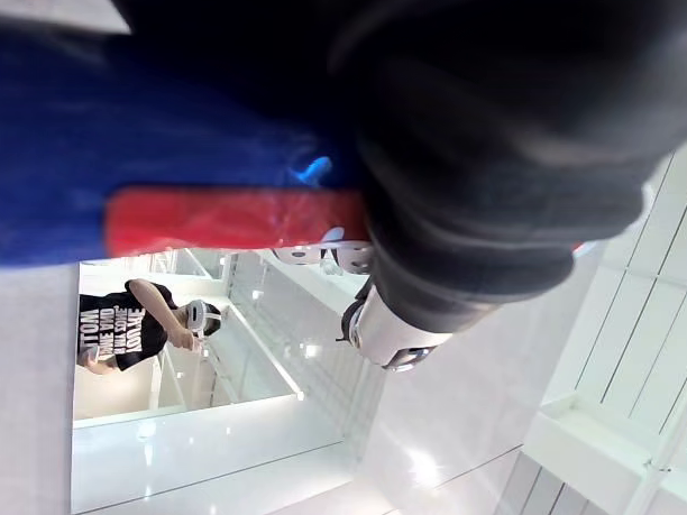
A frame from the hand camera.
From the viewpoint of this photo, the point at (466, 265) is 6.8 centimetres away.
The direct distance between the point at (175, 215) and the point at (475, 302) works out to 6.4 centimetres.
The point at (17, 36) sits 4.6 centimetres from the camera.
